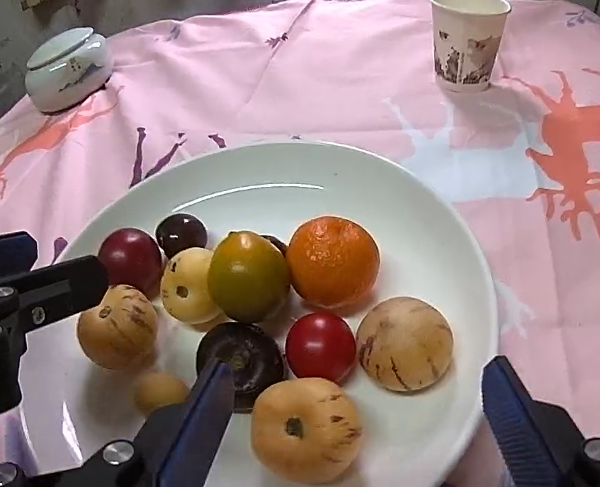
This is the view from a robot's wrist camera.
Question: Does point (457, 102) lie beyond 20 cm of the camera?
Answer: yes

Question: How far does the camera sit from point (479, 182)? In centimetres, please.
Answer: around 26.7 cm

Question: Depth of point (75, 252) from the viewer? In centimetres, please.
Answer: around 25.8 cm

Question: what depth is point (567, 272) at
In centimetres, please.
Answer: around 20.8 cm

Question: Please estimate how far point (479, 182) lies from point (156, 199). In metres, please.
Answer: around 0.216 m

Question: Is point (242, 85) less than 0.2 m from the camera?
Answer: no

